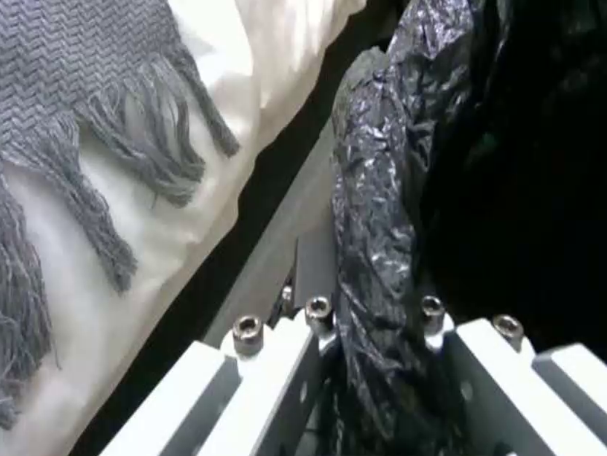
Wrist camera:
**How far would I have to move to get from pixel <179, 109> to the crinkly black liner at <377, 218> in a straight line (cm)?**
25.4 cm

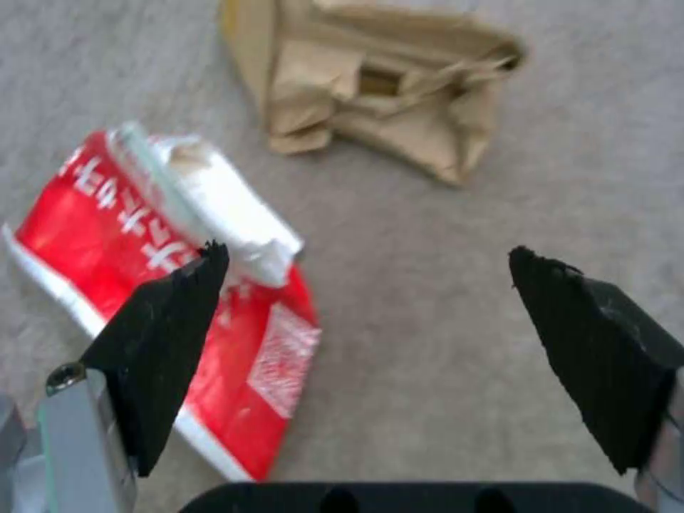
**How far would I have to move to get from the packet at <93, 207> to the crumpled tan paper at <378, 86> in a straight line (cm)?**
15.7 cm

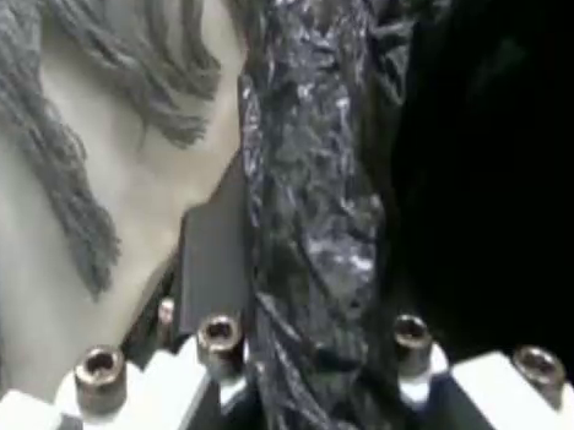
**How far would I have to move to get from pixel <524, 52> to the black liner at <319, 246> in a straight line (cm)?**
10.5 cm

